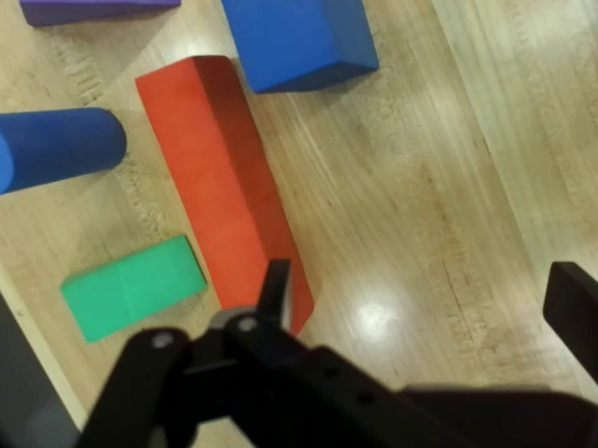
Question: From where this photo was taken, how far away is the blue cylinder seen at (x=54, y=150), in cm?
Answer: 24 centimetres

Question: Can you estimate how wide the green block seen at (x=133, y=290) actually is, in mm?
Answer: 38 millimetres

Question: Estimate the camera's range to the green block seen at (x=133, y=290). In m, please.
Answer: 0.27 metres

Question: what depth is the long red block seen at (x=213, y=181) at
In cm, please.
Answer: 24 centimetres

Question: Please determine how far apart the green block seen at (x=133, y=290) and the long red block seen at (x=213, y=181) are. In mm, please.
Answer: 89 millimetres

